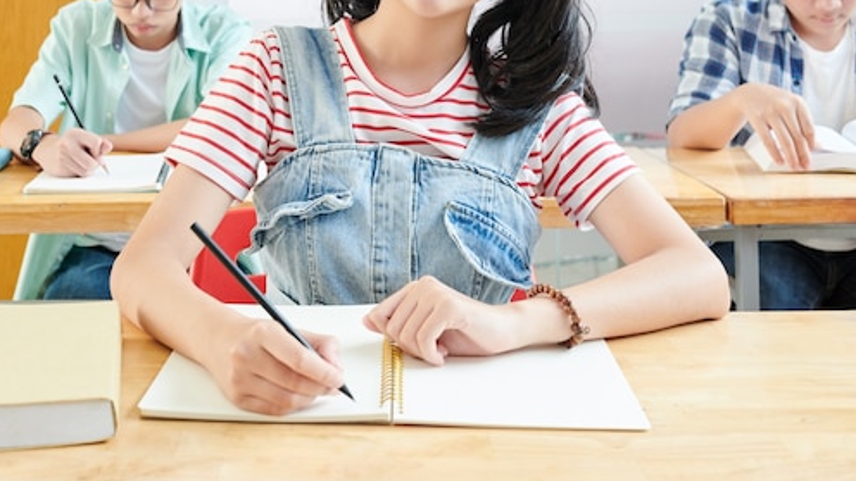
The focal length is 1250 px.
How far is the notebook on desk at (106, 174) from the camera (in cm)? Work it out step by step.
Edges: (35, 176), (168, 174)
True size ≈ 24.3 cm
Size in the image = sqrt((168 - 35)^2 + (176 - 174)^2) = 133 px
Depth = focal length * true size / size in the image = 1250 * 24.3 / 133 = 228.4 cm
